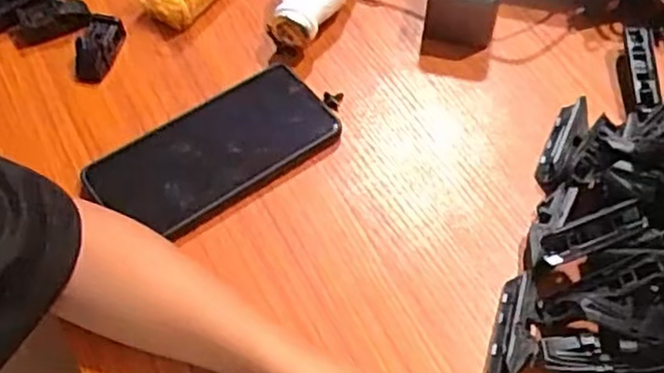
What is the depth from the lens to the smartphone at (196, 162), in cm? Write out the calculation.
Edge pixels: (113, 210), (321, 98)
True size across the line of sight ≈ 15.9 cm
Apparent size = sqrt((321 - 113)^2 + (210 - 98)^2) = 236 px
Focal length ≈ 700 px
Distance = focal length * true size / apparent size = 700 * 15.9 / 236 = 47.2 cm
